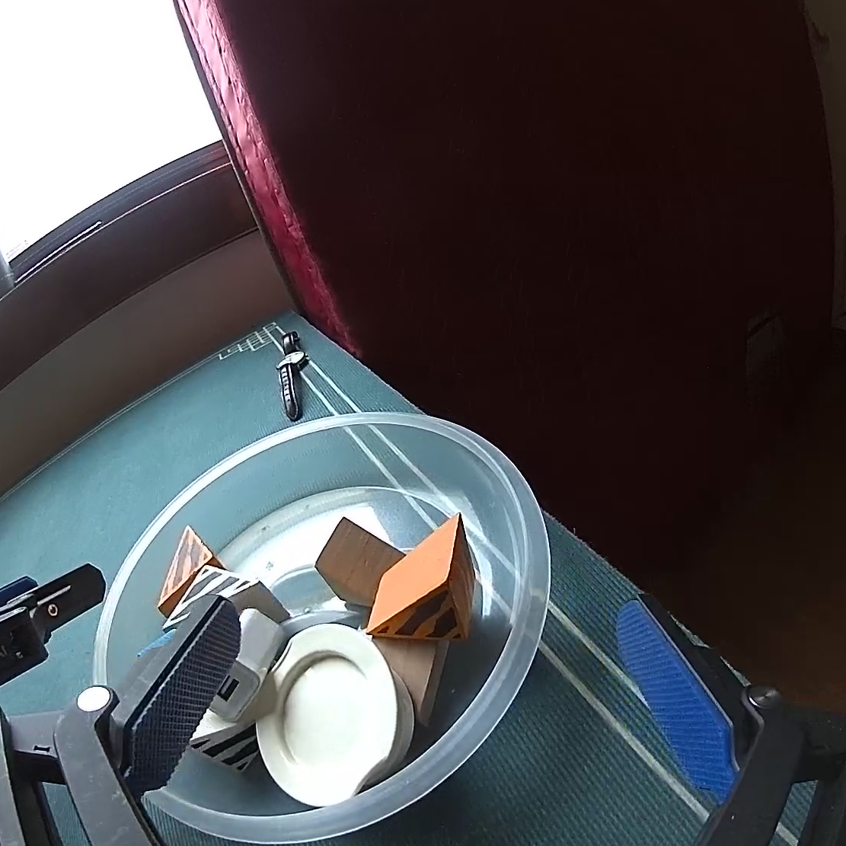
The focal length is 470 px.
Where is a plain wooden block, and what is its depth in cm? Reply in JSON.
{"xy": [357, 560], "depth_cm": 20.6}
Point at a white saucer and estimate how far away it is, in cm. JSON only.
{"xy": [330, 719], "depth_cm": 13.9}
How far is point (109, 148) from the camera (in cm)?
50.2
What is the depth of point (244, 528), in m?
0.272
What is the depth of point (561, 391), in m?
0.583
